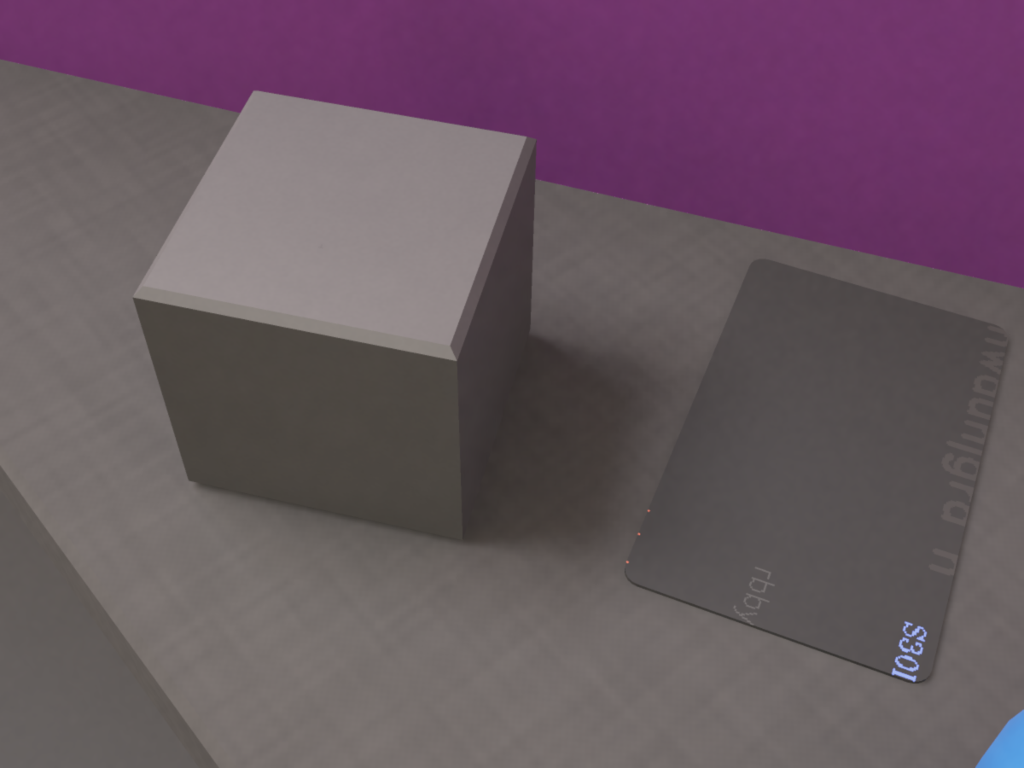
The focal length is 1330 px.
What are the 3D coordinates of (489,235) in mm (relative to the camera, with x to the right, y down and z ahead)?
(-4, -24, 214)

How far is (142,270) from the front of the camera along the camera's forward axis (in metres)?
0.280

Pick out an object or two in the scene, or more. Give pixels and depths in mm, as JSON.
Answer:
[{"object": "cube", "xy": [346, 310], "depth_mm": 203}]

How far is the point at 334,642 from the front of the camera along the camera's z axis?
0.225 m

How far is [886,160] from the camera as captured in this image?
0.873 ft

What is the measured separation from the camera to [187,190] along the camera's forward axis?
0.296 meters

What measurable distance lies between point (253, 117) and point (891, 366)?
132mm

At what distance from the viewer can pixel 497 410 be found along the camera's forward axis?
24.8 cm

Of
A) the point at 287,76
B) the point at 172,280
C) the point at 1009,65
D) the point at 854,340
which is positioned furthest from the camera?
the point at 287,76

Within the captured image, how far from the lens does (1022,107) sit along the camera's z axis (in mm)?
248

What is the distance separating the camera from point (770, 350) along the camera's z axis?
26.7 centimetres

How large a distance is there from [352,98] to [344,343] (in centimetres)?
11.3

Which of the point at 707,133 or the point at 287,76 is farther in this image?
the point at 287,76

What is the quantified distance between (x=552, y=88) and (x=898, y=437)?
0.100 m

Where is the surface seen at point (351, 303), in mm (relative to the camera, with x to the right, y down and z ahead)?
(-25, -12, 204)

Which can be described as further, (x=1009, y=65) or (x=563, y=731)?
(x=1009, y=65)

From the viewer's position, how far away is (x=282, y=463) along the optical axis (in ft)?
0.761

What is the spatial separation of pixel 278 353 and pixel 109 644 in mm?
1078
